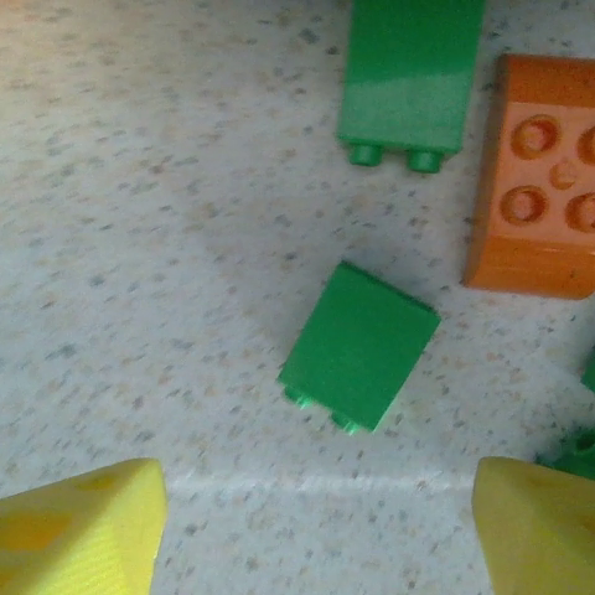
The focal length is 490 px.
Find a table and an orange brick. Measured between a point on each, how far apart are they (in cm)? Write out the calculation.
Table: at (99, 186), depth ≈ 14.9 cm
Orange brick: at (554, 174), depth ≈ 11.4 cm
Difference across the image ≈ 12.3 cm
Depth difference = 14.9 − 11.4 = 3.5 cm
Straight-line distance = √(difference across the image² + depth difference²) = √(12.3² + 3.5²) = 12.8 cm
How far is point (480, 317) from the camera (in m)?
0.142
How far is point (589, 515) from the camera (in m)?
0.069
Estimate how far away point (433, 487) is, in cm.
15.3
